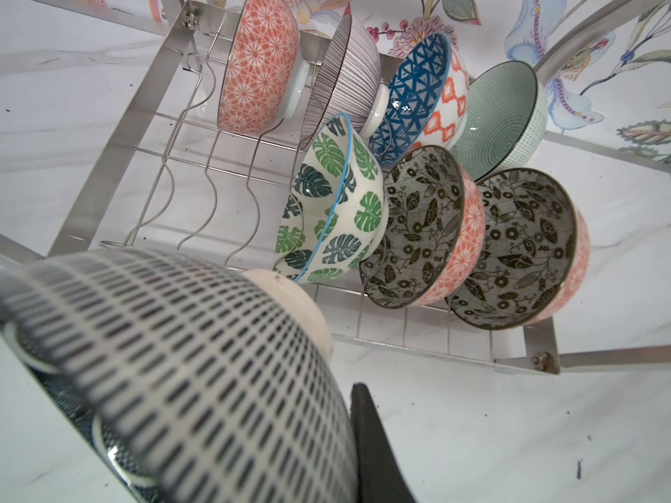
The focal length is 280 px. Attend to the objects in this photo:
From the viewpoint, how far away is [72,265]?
0.05m

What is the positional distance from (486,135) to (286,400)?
0.988 ft

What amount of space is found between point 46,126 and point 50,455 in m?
0.28

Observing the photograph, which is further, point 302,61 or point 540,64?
point 540,64

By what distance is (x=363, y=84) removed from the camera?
0.706 ft

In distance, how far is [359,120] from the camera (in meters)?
0.23

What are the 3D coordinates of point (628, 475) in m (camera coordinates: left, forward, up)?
(-0.262, 0.270, -0.187)

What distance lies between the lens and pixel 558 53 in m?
0.26

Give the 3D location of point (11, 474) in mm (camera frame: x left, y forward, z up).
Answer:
(219, 193, -141)

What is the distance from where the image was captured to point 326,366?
75 mm

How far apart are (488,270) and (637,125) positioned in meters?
0.40

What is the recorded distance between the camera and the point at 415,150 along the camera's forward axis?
22.1 cm

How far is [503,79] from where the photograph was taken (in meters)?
0.26

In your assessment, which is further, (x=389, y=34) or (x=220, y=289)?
(x=389, y=34)

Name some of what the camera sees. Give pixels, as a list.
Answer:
- dark blue bowl (179,372)

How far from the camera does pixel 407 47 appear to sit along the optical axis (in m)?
0.37

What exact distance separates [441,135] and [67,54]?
42.3cm

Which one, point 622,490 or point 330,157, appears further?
point 622,490
